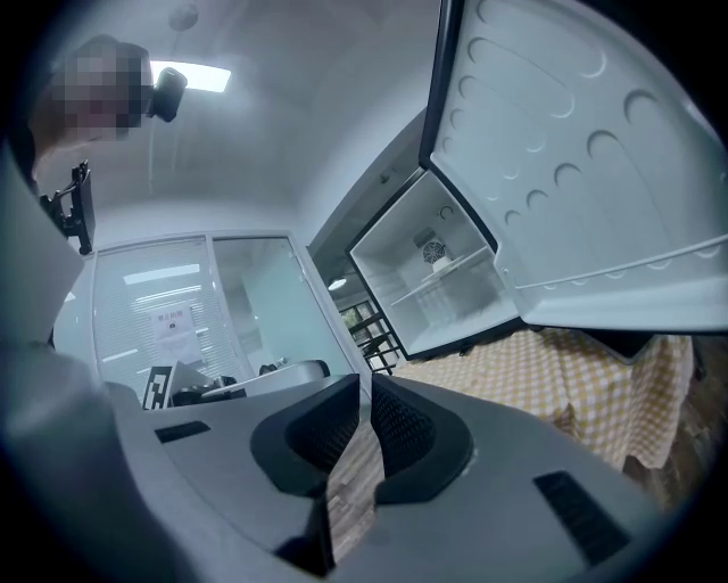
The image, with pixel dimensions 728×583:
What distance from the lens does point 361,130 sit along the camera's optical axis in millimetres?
1388

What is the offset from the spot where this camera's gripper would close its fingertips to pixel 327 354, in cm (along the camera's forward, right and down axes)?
(159.8, -37.1, 59.6)

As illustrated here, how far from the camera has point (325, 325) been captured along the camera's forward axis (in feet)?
6.084

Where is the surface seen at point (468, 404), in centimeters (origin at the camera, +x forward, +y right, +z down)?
(6.2, 4.6, 5.0)

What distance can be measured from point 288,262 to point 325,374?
2.005m

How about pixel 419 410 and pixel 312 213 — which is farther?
pixel 312 213

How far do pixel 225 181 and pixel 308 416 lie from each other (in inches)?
109.57

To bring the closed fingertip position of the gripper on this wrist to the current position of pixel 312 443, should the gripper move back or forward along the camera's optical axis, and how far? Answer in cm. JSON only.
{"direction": "back", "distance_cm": 4.6}

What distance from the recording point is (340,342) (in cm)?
182.3

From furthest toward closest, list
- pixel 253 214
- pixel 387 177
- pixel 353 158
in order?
pixel 387 177
pixel 253 214
pixel 353 158

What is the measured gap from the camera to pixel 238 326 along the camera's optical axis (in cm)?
127.6

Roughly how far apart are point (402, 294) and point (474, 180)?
0.481 metres

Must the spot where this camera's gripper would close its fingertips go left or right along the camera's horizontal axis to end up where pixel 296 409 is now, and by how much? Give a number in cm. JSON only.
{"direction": "left", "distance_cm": 2.1}

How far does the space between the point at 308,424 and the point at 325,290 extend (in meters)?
1.977

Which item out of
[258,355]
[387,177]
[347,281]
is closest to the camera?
[258,355]

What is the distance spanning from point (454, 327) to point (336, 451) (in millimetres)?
542

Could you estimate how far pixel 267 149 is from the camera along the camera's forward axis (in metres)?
1.813

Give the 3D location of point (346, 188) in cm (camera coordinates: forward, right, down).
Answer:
(162.3, -17.9, -105.8)

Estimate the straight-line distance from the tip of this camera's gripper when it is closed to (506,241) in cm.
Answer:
33.4

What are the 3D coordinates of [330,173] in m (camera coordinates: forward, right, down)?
(1.739, -0.380, -1.344)

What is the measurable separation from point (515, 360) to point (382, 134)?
186.1 cm

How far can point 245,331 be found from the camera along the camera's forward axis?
1.299 metres

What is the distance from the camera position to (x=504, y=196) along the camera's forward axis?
0.214 meters

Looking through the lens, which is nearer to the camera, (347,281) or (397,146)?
(397,146)

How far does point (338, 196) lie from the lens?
1.712m

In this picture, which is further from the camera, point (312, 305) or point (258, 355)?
point (312, 305)

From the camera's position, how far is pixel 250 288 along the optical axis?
1.496 meters
